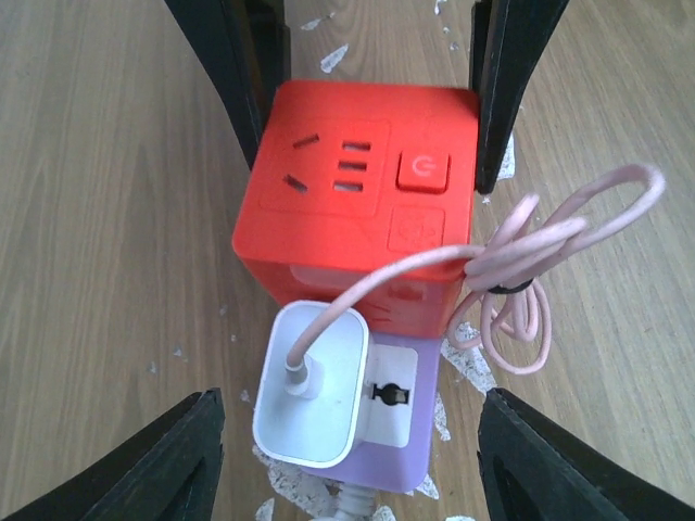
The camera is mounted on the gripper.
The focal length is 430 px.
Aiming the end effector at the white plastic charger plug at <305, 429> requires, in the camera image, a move down.
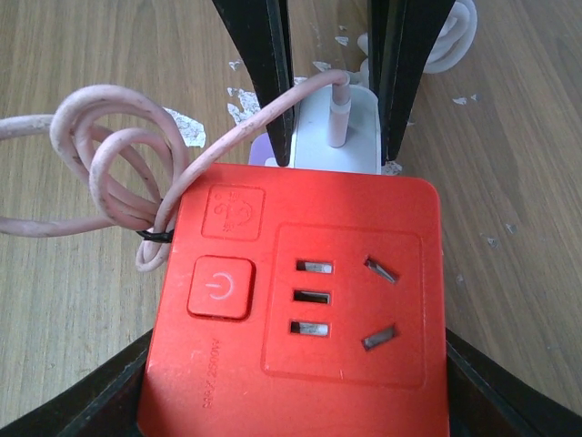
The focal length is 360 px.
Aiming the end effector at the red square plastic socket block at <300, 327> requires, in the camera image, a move up.
